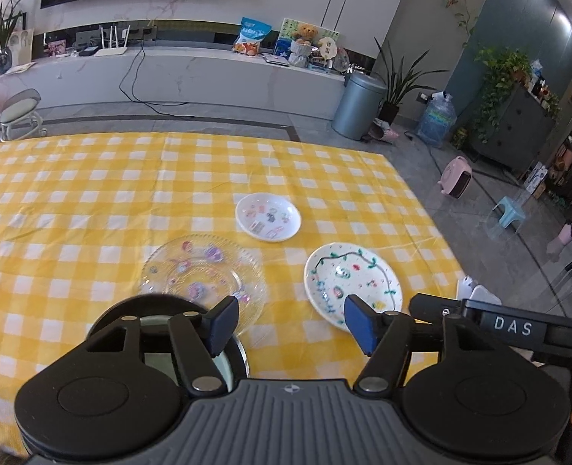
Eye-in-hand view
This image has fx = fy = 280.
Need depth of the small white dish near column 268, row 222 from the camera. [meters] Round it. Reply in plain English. The z-distance from the camera to the small white dish near column 268, row 222 is 0.42 meters.
